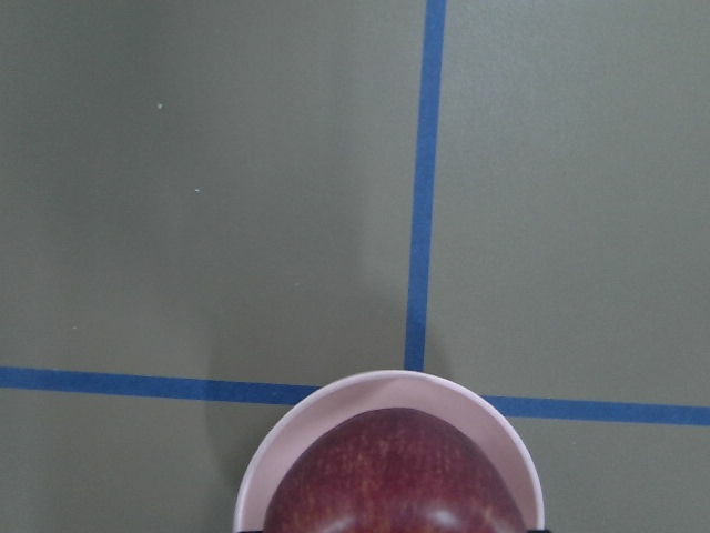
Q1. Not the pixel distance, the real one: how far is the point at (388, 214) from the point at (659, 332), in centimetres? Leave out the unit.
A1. 15

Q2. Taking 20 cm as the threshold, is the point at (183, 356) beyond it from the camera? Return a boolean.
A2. True

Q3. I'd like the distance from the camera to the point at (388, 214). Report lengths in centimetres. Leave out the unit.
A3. 25

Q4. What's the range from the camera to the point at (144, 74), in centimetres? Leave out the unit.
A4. 24

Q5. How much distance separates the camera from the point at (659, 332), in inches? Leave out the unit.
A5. 10

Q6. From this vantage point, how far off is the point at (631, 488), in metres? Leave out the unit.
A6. 0.26

